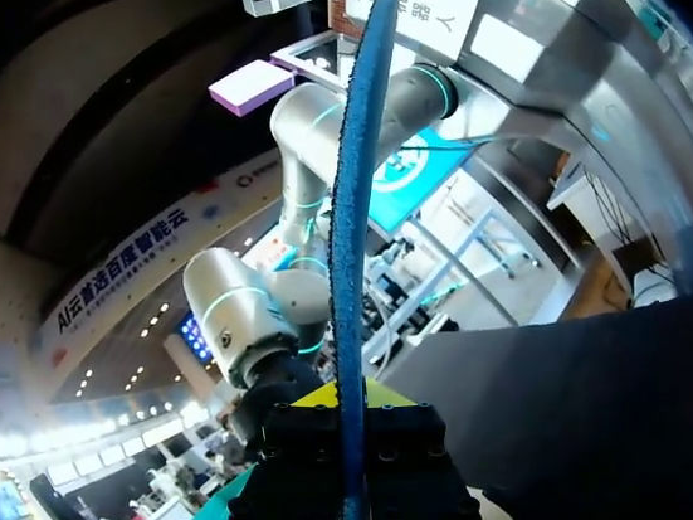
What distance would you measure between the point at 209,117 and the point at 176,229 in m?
3.068

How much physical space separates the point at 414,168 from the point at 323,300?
1.374 meters

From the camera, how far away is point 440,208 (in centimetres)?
380.5

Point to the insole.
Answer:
[355,258]

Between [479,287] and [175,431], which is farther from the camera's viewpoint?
[175,431]

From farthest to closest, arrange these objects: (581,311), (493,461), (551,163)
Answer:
1. (551,163)
2. (581,311)
3. (493,461)

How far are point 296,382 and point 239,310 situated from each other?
0.105 m

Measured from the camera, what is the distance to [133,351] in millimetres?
4921

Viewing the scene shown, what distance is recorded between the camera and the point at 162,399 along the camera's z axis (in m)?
4.651

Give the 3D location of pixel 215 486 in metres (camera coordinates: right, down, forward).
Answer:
(-2.230, 3.671, 2.776)

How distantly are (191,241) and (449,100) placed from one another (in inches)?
258.11

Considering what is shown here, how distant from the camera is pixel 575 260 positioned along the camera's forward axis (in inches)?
53.79

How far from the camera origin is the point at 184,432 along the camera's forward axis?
158.07 inches

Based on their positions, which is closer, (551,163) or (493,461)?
(493,461)

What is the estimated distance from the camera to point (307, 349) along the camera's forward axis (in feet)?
1.257

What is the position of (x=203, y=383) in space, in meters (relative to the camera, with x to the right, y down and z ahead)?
(-3.511, 2.913, 5.266)

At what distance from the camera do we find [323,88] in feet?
1.176

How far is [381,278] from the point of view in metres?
3.199
